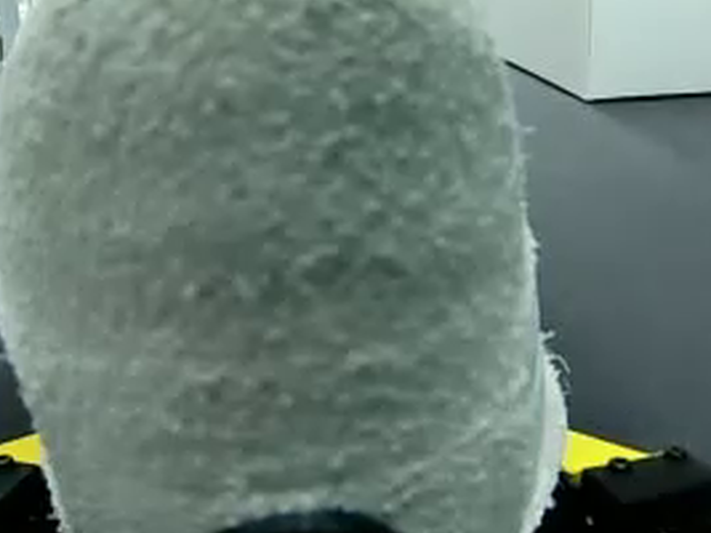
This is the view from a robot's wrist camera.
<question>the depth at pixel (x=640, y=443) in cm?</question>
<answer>13.6 cm</answer>
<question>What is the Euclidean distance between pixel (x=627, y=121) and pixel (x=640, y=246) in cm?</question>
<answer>18.0 cm</answer>
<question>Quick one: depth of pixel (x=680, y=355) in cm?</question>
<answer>16.3 cm</answer>
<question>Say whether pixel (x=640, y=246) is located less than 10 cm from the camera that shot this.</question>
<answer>no</answer>
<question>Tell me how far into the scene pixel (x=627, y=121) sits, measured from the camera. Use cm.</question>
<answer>35.8 cm</answer>
